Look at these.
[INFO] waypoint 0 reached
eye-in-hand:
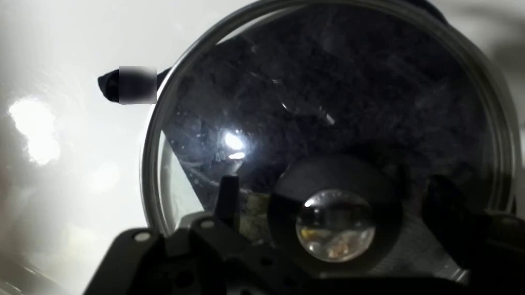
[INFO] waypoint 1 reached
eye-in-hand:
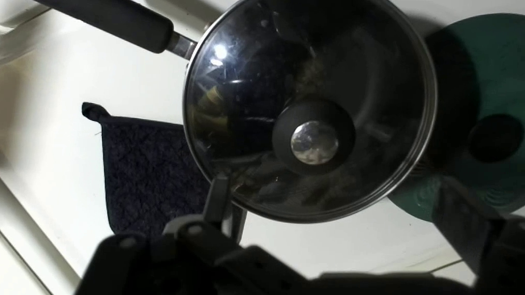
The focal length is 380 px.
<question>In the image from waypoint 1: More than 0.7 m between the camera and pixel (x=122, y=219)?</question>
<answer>No</answer>
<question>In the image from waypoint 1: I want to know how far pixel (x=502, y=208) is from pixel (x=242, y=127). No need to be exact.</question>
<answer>0.35 m</answer>
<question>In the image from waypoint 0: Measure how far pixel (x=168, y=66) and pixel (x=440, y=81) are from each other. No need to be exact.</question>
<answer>0.14 m</answer>
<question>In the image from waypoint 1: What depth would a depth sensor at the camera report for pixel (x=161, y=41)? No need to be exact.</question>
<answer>0.27 m</answer>
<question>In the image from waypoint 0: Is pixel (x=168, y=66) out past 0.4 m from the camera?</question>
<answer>No</answer>
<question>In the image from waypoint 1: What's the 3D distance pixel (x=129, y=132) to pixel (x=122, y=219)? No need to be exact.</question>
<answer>0.11 m</answer>
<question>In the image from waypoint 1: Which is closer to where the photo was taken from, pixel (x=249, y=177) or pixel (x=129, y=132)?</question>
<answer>Pixel (x=249, y=177)</answer>
